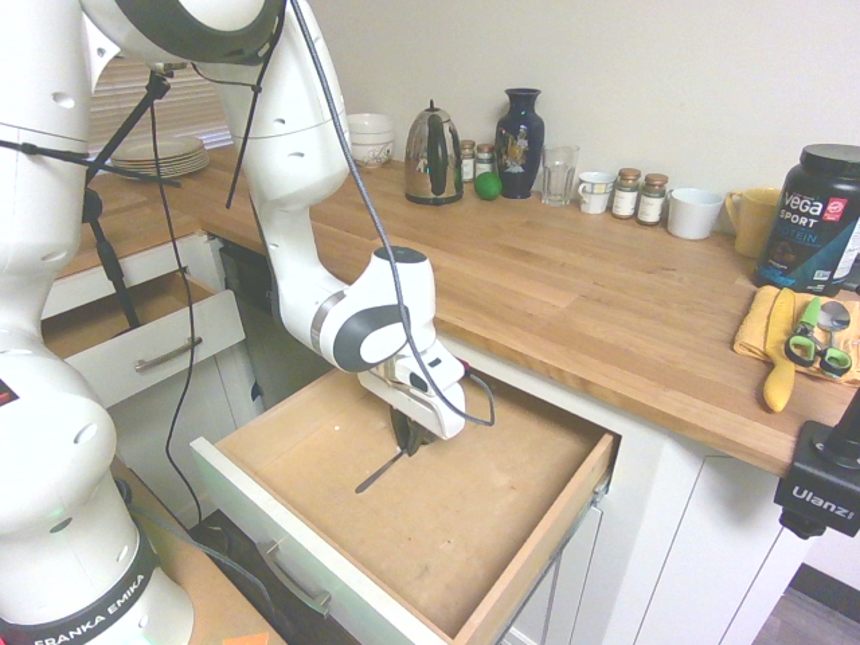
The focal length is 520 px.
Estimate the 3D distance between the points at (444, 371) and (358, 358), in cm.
14.1
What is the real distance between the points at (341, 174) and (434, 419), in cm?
36.7
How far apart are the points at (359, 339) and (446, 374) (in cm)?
15.2
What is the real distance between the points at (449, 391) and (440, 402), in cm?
2.3
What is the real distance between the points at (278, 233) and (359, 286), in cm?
11.1
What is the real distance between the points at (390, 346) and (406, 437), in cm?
23.3
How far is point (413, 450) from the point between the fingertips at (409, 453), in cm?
1.7
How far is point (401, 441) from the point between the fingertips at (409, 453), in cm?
3.1
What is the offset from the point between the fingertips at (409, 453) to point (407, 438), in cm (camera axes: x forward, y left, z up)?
-3.5, 0.1, 3.2
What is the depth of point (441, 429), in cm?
71.5
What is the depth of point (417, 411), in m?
0.744
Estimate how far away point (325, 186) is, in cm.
49.2
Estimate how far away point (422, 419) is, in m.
0.741
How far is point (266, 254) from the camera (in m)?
0.626
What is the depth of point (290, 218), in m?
0.586
